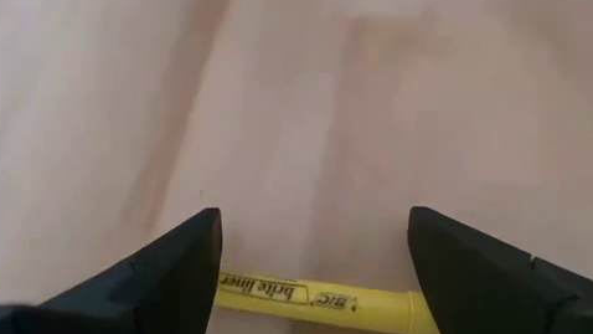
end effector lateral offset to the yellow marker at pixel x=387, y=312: right: 1.5 cm
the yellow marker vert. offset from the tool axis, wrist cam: down: 1.1 cm
